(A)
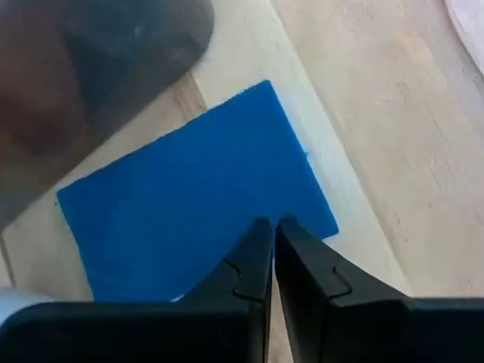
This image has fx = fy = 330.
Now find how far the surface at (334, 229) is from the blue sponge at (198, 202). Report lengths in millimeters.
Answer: around 54 millimeters
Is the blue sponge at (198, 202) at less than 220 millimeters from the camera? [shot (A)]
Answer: yep
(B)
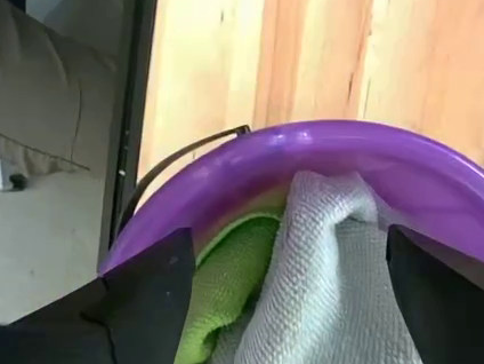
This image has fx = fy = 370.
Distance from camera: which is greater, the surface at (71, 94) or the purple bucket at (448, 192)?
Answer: the surface at (71, 94)
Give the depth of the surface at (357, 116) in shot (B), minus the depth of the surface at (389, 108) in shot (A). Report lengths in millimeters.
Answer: 125 millimeters
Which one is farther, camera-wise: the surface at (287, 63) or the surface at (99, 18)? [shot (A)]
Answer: the surface at (287, 63)
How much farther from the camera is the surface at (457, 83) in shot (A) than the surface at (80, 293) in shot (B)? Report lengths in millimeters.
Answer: 52 millimeters
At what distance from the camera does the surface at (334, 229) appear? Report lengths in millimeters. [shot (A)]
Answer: around 121 millimeters
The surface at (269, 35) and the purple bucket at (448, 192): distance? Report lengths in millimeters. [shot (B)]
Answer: around 168 millimeters
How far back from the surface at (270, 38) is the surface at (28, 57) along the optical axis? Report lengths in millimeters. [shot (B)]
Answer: around 206 millimeters
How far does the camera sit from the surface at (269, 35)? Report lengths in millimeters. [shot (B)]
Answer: around 250 millimeters
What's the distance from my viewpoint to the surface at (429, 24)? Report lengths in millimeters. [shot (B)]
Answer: around 246 millimeters
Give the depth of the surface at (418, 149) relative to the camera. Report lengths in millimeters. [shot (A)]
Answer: around 124 millimeters
